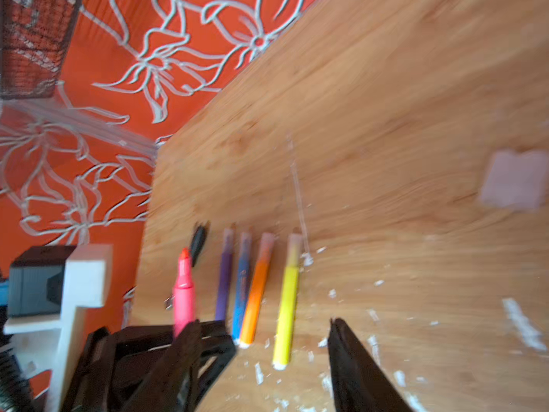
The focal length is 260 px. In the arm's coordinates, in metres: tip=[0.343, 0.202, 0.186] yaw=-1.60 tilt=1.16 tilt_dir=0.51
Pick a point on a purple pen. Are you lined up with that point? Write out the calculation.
Purple pen: pixel (226, 259)
Spot straight below the gripper: (433, 321)
Offset right in the image ≈ -0.261 m
Offset up in the image ≈ 0.078 m
Image right, in the arm's axes = (cos(yaw), sin(yaw)) = (cos(-1.60), sin(-1.60)) = (-0.029, -1.000)
Image up, in the arm's axes = (-sin(yaw), cos(yaw)) = (1.000, -0.029)
Move = offset right × image right + offset up × image up = -0.261 × (-0.029, -1.000) + 0.078 × (1.000, -0.029) = (0.086, 0.259) m
Goal = tip + move = (0.343, 0.202) + (0.086, 0.259) = (0.429, 0.461) m
Distance to move = √(0.086² + 0.259²) = 0.273 m
Lined up (within 0.02 m)? 0.273 ≥ 0.02, so no
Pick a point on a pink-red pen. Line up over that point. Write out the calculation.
Pink-red pen: pixel (185, 309)
Spot straight below the gripper: (433, 321)
Offset right in the image ≈ -0.110 m
Offset up in the image ≈ 0.010 m
Image right, in the arm's axes = (cos(yaw), sin(yaw)) = (cos(-1.60), sin(-1.60)) = (-0.029, -1.000)
Image up, in the arm's axes = (-sin(yaw), cos(yaw)) = (1.000, -0.029)
Move = offset right × image right + offset up × image up = -0.110 × (-0.029, -1.000) + 0.010 × (1.000, -0.029) = (0.013, 0.110) m
Goal = tip + move = (0.343, 0.202) + (0.013, 0.110) = (0.356, 0.312) m
Distance to move = √(0.013² + 0.110²) = 0.111 m
Lined up before moving (within 0.02 m)? 0.111 ≥ 0.02, so no
